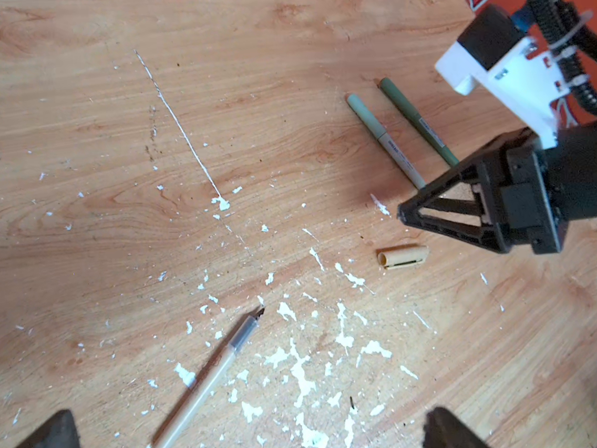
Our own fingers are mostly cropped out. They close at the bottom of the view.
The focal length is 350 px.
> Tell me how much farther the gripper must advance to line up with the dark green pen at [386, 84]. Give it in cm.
40.8 cm
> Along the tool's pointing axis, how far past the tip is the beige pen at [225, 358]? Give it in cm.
14.0 cm
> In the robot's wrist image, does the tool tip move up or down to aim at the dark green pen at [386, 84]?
up
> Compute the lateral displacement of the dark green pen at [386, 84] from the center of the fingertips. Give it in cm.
right: 17.7 cm
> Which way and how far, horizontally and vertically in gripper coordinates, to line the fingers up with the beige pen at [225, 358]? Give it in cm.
left: 1.6 cm, then down: 12.1 cm
